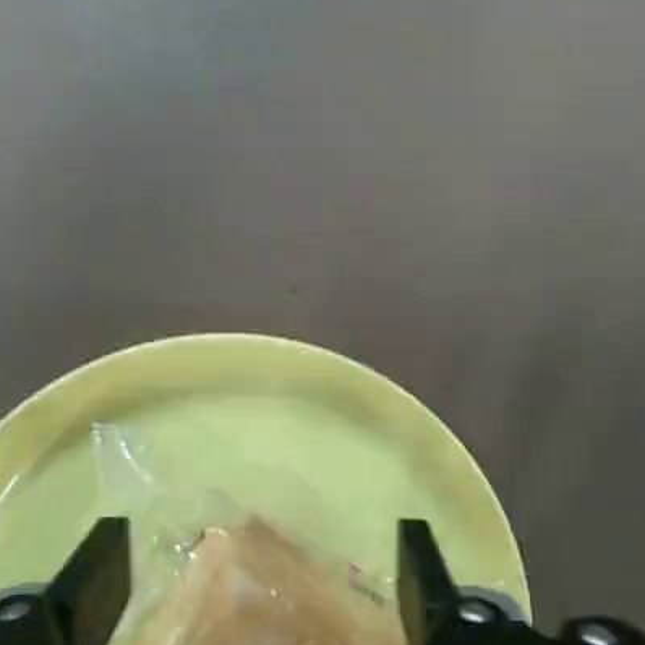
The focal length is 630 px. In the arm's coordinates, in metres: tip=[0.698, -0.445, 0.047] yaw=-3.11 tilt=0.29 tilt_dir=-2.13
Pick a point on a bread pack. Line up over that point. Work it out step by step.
Bread pack: pixel (256, 631)
Where the gripper would land: (253, 514)
Offset right in the image ≈ 0.001 m
Offset up in the image ≈ -0.033 m
Image right, in the arm's axes = (cos(yaw), sin(yaw)) = (cos(-3.11), sin(-3.11)) = (-1.000, -0.032)
Image up, in the arm's axes = (-sin(yaw), cos(yaw)) = (0.032, -1.000)
Move = offset right × image right + offset up × image up = 0.001 × (-1.000, -0.032) + (-0.033) × (0.032, -1.000) = (-0.002, 0.033) m
Goal = tip + move = (0.698, -0.445) + (-0.002, 0.033) = (0.696, -0.412) m
Length of the move = √((-0.002)² + 0.033²) = 0.033 m
Lined up before the move (within 0.02 m)? 0.033 ≥ 0.02, so no
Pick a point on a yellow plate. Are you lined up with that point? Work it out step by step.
Yellow plate: pixel (213, 355)
Where the gripper would land: (253, 514)
Offset right in the image ≈ -0.013 m
Offset up in the image ≈ 0.048 m
Image right, in the arm's axes = (cos(yaw), sin(yaw)) = (cos(-3.11), sin(-3.11)) = (-1.000, -0.032)
Image up, in the arm's axes = (-sin(yaw), cos(yaw)) = (0.032, -1.000)
Move = offset right × image right + offset up × image up = -0.013 × (-1.000, -0.032) + 0.048 × (0.032, -1.000) = (0.015, -0.048) m
Goal = tip + move = (0.698, -0.445) + (0.015, -0.048) = (0.713, -0.493) m
Length of the move = √(0.015² + (-0.048)²) = 0.050 m
Lined up (within 0.02 m)? 0.050 ≥ 0.02, so no
